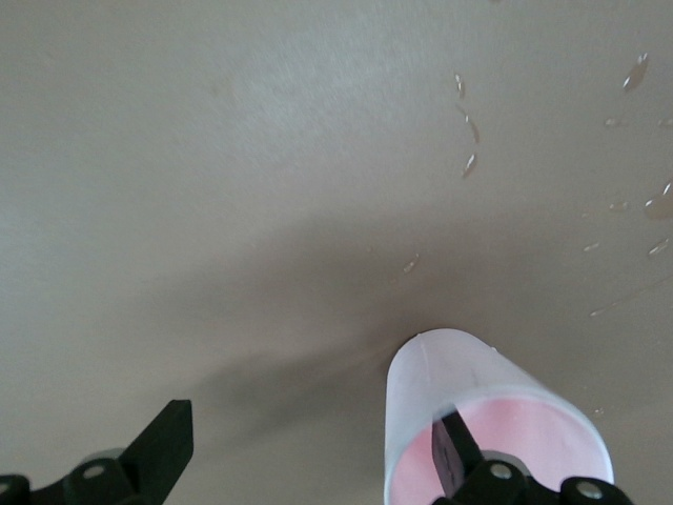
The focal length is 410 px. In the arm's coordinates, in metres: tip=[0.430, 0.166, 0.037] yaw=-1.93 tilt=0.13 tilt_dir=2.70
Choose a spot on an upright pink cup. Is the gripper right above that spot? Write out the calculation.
Upright pink cup: pixel (463, 390)
Going straight down, the gripper lands at: (320, 358)
Error right in the image: about 0.056 m
Error up in the image: about 0.017 m (as if seen from straight overhead; perspective puts the point's pixel below the landing spot)
Image right, in the arm's axes = (cos(yaw), sin(yaw)) = (cos(-1.93), sin(-1.93)) = (-0.352, -0.936)
Image up, in the arm's axes = (-sin(yaw), cos(yaw)) = (0.936, -0.352)
Move = error right * image right + error up * image up = 0.056 * (-0.352, -0.936) + 0.017 * (0.936, -0.352) = (-0.004, -0.058) m
New position = tip + move = (0.430, 0.166) + (-0.004, -0.058) = (0.426, 0.108) m
Length of the move = sqrt((-0.004)^2 + (-0.058)^2) = 0.058 m
Lined up (within 0.02 m)? 0.058 >= 0.02, so no
